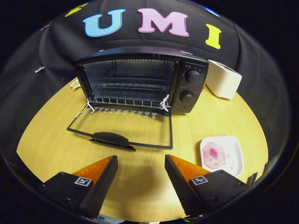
Prompt: Looking at this photo, would you say the black handle at x=111, y=137 is nearer to the camera than the door hinges at x=164, y=104?
Response: yes

Prompt: Compute the depth of the white boxy appliance at x=223, y=79 in camera coordinates. Measure in centimetres.
Response: 34.2

Prompt: How far away does the round pink slice at x=213, y=155 sit from the point where this was shot, in centimetres?
Response: 20.4

Prompt: The spot at x=78, y=153 vs the spot at x=188, y=167: is the first one farther from the camera?
Response: yes

